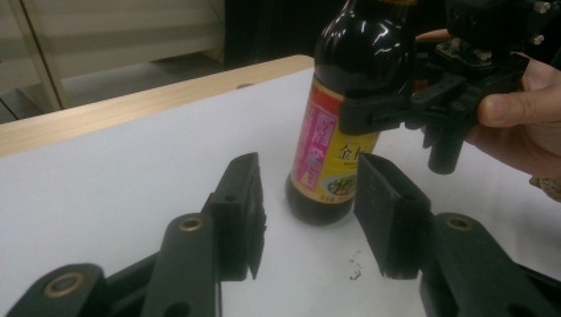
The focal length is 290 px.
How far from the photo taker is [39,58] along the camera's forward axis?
3.760 ft

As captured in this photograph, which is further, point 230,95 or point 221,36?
point 221,36

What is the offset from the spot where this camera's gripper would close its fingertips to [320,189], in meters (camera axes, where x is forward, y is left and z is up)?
(0.118, -0.023, -0.017)

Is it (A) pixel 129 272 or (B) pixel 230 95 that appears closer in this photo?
(A) pixel 129 272

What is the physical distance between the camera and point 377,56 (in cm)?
16.7

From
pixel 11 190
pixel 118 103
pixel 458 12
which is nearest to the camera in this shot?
pixel 458 12

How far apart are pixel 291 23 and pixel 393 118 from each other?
129.0 cm

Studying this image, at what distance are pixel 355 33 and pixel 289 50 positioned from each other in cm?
132.8

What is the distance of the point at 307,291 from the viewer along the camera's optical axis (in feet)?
0.707

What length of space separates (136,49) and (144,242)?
4.849 feet

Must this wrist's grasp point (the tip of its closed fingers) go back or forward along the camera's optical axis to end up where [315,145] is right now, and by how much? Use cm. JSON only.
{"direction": "forward", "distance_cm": 10.0}

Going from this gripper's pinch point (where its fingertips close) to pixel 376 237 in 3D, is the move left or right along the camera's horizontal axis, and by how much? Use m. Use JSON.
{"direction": "right", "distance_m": 0.019}

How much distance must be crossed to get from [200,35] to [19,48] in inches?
33.05

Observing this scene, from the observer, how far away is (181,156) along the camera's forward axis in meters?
0.309

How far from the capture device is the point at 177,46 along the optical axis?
159.2 centimetres

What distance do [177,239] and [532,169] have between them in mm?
269

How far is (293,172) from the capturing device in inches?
9.88

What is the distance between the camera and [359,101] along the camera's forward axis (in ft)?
0.582

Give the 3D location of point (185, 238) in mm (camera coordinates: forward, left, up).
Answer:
(64, 21, -18)

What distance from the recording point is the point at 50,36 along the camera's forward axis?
1135 millimetres

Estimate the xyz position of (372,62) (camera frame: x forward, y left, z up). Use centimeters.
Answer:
(16.8, -5.4, 5.6)

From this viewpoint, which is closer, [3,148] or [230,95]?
[3,148]

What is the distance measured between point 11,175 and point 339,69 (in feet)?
0.967

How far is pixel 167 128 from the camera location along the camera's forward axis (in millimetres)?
343

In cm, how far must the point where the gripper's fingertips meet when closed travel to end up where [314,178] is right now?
11.7

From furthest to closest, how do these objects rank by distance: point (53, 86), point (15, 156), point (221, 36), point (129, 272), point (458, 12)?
point (221, 36)
point (53, 86)
point (15, 156)
point (458, 12)
point (129, 272)

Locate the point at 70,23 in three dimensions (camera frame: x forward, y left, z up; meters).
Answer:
(1.162, 0.856, 0.555)
